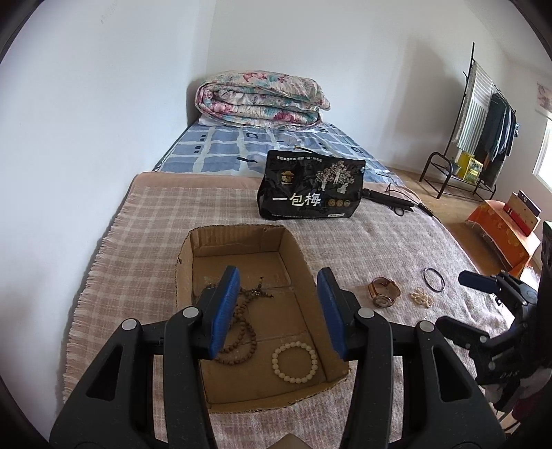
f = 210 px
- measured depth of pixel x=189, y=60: 77.8 centimeters
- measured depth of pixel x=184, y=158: 69.4 centimeters
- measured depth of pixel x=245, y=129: 104.9 centimeters
